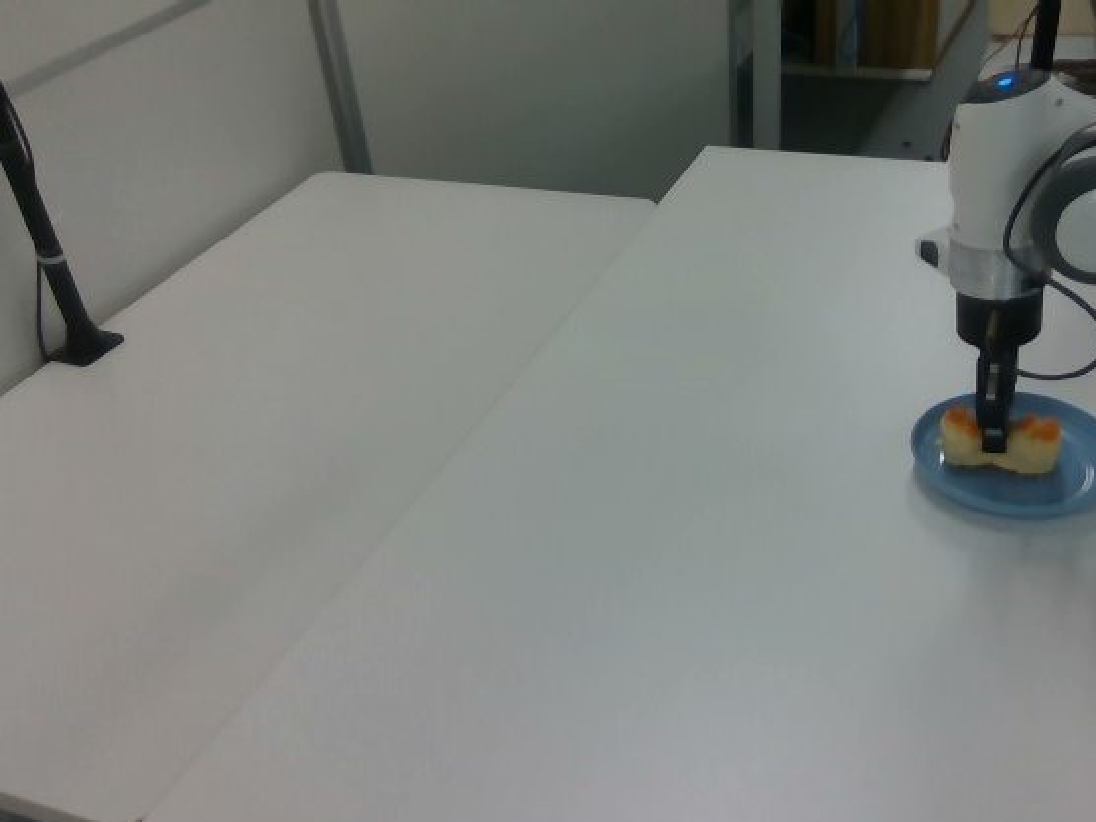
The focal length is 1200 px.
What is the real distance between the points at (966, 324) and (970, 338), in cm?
1.3
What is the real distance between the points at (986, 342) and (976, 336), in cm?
1.0
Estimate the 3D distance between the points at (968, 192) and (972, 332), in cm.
13.6
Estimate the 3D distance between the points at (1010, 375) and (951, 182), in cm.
19.5
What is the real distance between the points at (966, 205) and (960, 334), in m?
0.131
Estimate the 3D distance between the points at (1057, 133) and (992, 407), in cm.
24.4
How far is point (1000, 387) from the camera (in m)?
1.101
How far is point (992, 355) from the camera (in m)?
1.080
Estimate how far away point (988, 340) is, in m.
1.073
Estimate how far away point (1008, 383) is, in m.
1.111
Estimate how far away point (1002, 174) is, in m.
0.976
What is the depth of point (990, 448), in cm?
115.4
